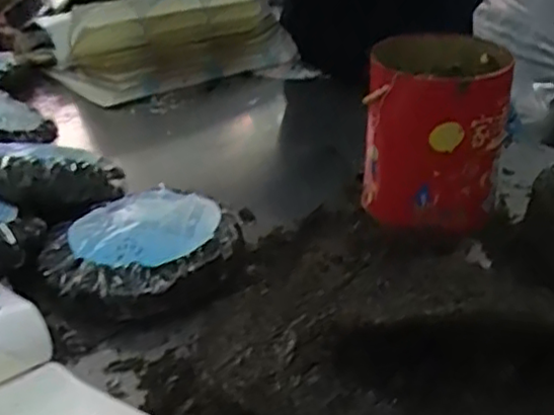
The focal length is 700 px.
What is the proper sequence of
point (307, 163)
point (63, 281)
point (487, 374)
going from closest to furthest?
point (487, 374) → point (63, 281) → point (307, 163)

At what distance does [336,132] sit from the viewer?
1054 mm

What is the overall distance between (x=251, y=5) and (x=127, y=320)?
935mm

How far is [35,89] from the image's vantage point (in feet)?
3.88

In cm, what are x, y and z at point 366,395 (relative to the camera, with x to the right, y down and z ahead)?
(5.4, 11.3, 42.0)

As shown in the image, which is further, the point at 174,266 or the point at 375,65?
the point at 375,65

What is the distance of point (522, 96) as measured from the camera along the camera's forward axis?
212.8 centimetres

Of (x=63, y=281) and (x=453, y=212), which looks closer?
(x=63, y=281)

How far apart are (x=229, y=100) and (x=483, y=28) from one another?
145.2cm

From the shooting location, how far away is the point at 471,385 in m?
0.41

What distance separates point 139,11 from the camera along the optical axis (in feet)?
4.42

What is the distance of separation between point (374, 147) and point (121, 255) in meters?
0.31

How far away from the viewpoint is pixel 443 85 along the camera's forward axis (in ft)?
2.35

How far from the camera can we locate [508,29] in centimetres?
234.4

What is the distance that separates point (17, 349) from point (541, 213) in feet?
1.66

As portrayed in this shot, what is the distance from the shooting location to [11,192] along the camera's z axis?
73.7cm

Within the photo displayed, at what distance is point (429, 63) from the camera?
81.6 centimetres

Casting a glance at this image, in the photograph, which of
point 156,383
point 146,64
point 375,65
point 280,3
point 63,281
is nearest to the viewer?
point 156,383

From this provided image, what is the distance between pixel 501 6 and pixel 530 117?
1.589 feet

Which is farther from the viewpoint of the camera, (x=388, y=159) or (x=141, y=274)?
(x=388, y=159)

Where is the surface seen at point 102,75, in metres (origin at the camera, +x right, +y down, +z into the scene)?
(-0.296, -0.225, 1.201)

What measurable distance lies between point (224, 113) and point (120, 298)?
0.60m

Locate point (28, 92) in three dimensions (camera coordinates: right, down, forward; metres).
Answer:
(-0.403, -0.187, 1.154)
